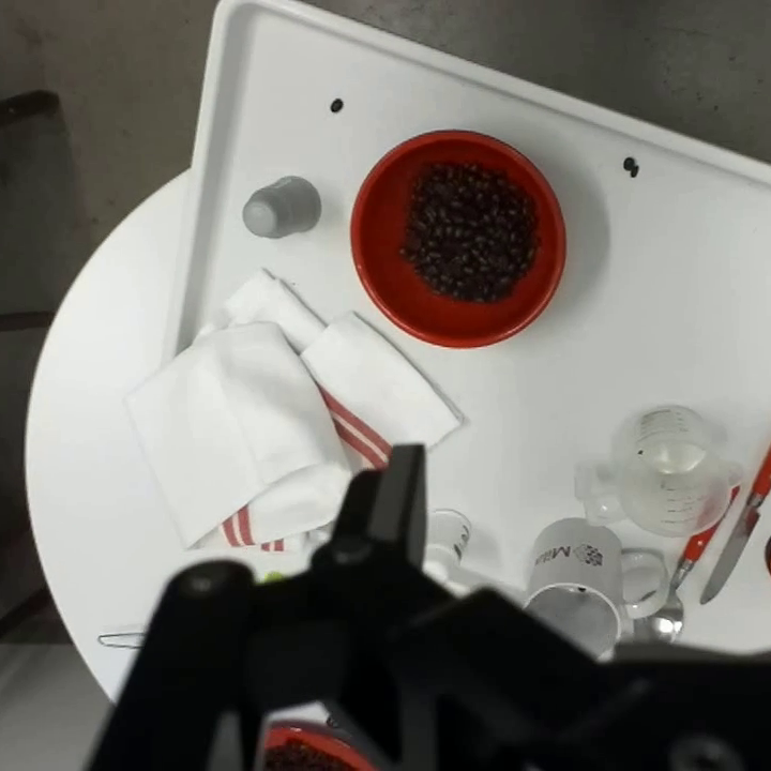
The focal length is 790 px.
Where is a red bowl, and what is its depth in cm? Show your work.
Pixel: (456, 324)
Opposite edges: (458, 131), (458, 347)
Span in the image = 347 - 131 = 216 px
Actual span ≈ 16.0 cm
Distance from the camera = focal length · actual span / span in the image = 790 · 16.0 / 216 = 58.5 cm
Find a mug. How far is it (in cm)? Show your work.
Pixel: (589, 571)
Opposite edges: (532, 557), (646, 615)
Span in the image = √((646 - 532)² + (615 - 557)²) = 128 px
Actual span ≈ 11.2 cm
Distance from the camera = focal length · actual span / span in the image = 790 · 11.2 / 128 = 69.1 cm
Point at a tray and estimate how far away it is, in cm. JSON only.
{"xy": [766, 292], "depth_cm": 60.9}
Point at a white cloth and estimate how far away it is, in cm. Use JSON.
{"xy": [260, 419], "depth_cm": 64.5}
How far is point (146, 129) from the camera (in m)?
1.448
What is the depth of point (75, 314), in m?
0.746
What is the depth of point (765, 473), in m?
0.655
